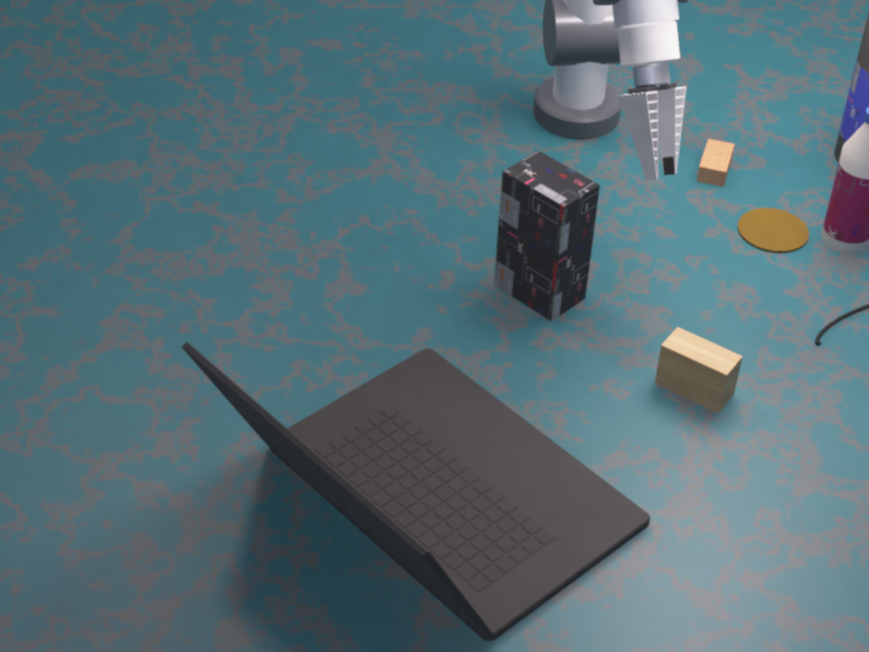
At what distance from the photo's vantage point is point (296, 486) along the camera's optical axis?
169.2cm

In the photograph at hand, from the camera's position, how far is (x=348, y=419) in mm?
1755

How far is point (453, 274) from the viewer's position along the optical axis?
6.479 ft

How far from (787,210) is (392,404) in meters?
0.67

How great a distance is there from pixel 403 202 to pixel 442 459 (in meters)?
0.49

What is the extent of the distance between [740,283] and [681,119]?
0.26 m

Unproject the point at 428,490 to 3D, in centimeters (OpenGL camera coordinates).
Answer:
(-0.6, -17.7, -167.8)

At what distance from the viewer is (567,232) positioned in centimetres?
183.0

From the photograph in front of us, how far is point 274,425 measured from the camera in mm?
1468

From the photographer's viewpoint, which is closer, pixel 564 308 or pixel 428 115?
pixel 564 308

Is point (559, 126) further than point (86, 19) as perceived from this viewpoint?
No

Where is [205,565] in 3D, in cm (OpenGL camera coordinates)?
(-23.7, -24.7, -160.5)

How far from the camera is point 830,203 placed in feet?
6.63

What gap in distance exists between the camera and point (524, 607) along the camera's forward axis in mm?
1563

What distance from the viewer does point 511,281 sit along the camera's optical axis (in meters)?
1.93

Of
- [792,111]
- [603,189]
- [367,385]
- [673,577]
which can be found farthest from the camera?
[792,111]

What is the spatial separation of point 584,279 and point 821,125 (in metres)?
0.56
